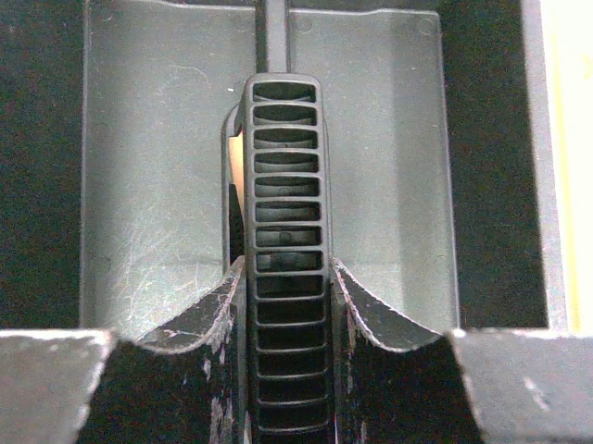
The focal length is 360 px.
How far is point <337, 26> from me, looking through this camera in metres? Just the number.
0.178
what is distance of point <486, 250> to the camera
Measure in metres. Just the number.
0.155
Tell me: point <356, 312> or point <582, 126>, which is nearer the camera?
point <356, 312>
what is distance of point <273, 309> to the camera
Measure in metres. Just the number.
0.092
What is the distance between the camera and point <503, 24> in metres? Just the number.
0.146
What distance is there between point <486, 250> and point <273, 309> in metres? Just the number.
0.109
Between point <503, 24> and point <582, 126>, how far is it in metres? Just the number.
0.051
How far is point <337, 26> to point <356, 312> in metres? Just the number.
0.149
